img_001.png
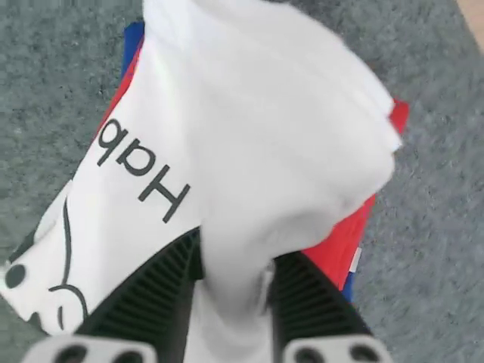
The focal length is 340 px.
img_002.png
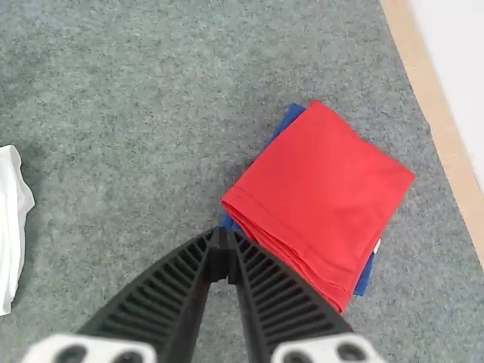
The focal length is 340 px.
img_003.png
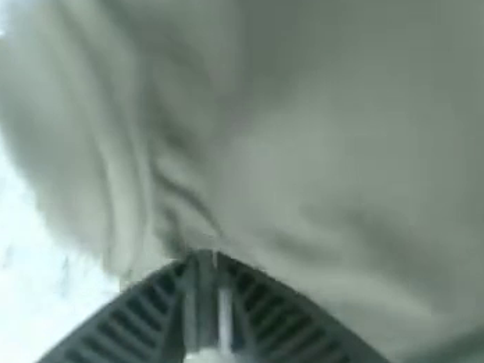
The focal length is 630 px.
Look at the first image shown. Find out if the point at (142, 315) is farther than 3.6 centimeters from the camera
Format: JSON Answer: {"result": true}
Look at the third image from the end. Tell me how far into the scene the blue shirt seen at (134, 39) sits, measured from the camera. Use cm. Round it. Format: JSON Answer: {"result_cm": 19}
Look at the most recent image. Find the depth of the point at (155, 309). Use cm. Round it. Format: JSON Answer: {"result_cm": 11}
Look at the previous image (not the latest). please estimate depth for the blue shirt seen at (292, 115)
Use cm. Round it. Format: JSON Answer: {"result_cm": 38}
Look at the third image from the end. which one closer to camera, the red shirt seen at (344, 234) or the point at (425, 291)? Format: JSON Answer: {"result": "red shirt seen at (344, 234)"}
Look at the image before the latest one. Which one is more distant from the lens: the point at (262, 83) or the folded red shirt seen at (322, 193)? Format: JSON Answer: {"result": "point at (262, 83)"}
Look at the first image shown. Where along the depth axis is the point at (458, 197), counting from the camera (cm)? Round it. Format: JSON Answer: {"result_cm": 23}
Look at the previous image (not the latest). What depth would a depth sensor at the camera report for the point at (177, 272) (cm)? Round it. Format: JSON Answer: {"result_cm": 10}
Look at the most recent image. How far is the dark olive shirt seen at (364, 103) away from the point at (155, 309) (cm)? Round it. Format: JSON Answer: {"result_cm": 8}
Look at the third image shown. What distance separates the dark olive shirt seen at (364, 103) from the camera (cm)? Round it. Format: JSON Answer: {"result_cm": 16}
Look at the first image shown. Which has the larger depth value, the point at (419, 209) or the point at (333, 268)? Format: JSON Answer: {"result": "point at (419, 209)"}
